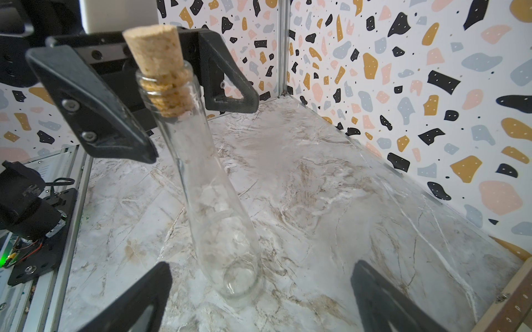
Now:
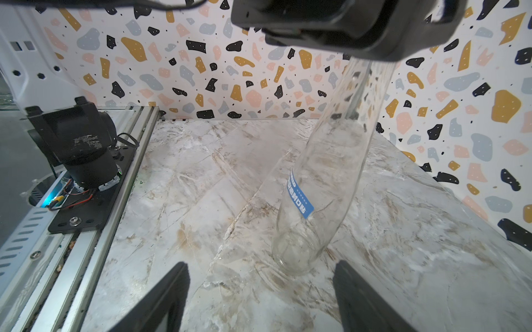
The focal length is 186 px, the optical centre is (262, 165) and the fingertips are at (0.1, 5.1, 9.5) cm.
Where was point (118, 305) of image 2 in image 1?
[83, 318]
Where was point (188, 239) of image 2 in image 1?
[134, 251]
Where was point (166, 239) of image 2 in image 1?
[115, 257]
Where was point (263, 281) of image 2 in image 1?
[198, 262]
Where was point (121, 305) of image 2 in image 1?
[85, 317]
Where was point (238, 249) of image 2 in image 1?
[177, 245]
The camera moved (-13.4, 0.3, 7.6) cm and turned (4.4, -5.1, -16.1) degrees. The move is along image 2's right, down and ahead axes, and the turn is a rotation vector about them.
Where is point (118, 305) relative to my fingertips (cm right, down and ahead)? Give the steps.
In image 1: (83, 318)
Lens distortion: small, but non-square pixels can throw off triangulation
Depth ≈ 22.5 cm
Right of the camera ≈ -17.5 cm
Down from the camera ≈ 15.9 cm
From the fingertips = (right, down, depth) − fingertips = (-17.5, 15.9, 22.5) − (0.1, 5.1, 9.5) = (-17.6, 10.8, 13.0) cm
Between the fingers? no
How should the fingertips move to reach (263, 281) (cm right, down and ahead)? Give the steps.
In image 1: (198, 262)
Lens distortion: small
With the camera's turn undone = (198, 262) rotated by (-4.4, 5.1, 16.1) degrees = (187, 257)
Parallax in x = 187 − 263 = -76 px
Pixels from centre = 187 − 262 = -75 px
Depth = (focal length × move right − pixels from centre × move ahead) ÷ parallax = (186 × (-13.4) − (-75) × 7.6) ÷ (-76) = (-2492.4 − (-570)) ÷ (-76) = -1922.4 ÷ (-76) = 25.3 cm
Right of the camera ≈ 0.2 cm
Down from the camera ≈ 14.8 cm
From the fingertips = (right, down, depth) − fingertips = (0.2, 14.8, 25.3) − (0.1, 5.1, 9.5) = (0.1, 9.7, 15.8) cm
Between the fingers? no
